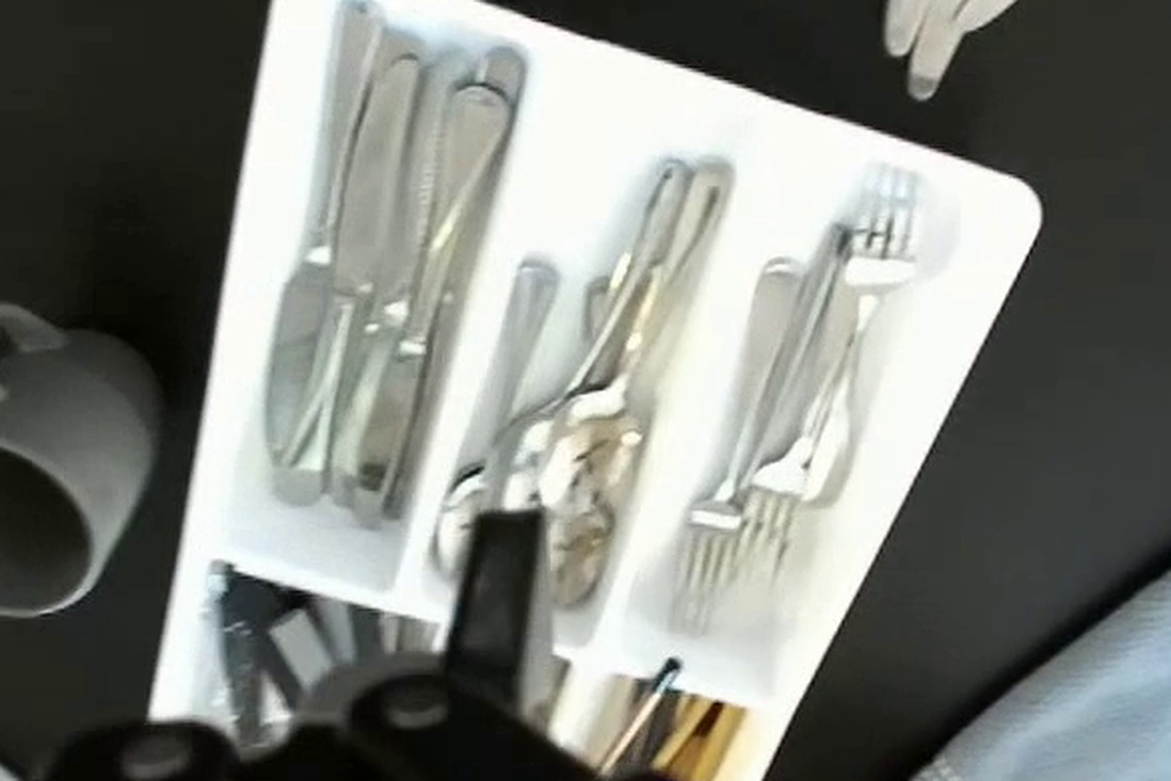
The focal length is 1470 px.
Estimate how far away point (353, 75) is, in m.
0.565
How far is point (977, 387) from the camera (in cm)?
63.5
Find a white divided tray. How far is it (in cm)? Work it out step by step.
Position in the image: (883, 497)
Endpoints: (214, 323), (885, 539)
Span in the image = √((885 − 214)² + (539 − 323)²) = 705 px
Actual span ≈ 29.1 cm
Distance = focal length × actual span / span in the image = 1470 × 29.1 / 705 = 60.7 cm
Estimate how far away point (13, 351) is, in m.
0.613
